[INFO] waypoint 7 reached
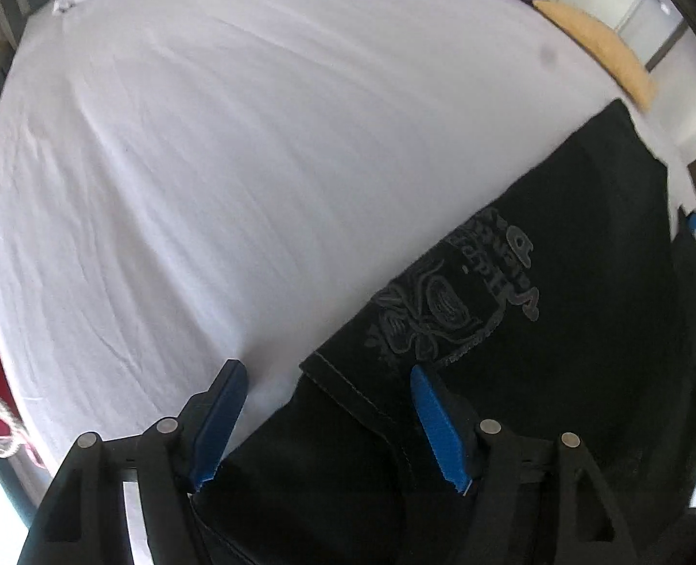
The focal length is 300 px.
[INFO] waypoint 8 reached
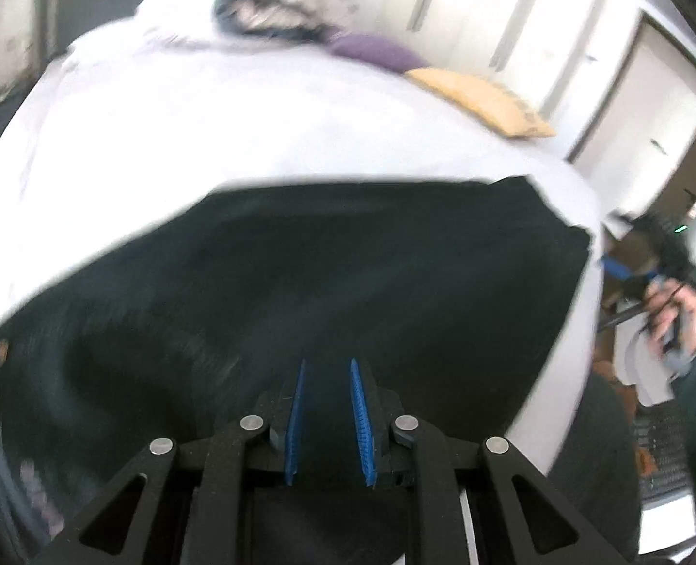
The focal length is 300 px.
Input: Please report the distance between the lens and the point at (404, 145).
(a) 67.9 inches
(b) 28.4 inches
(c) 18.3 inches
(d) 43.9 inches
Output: c
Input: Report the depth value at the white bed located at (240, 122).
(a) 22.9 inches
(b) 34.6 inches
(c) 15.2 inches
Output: c
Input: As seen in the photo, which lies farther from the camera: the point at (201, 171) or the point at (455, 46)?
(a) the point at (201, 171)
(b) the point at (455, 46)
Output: b
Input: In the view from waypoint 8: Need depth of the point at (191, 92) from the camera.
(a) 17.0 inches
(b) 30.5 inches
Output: a
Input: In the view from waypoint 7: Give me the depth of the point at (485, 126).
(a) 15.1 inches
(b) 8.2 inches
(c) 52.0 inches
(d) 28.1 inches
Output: b
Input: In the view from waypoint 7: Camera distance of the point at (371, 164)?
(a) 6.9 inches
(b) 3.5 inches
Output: a
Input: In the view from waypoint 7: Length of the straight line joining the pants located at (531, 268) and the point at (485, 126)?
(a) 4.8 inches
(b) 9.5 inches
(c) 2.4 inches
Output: a
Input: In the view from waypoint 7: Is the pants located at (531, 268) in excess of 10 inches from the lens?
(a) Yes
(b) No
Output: b
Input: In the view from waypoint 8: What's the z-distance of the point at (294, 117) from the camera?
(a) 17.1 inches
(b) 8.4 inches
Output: a
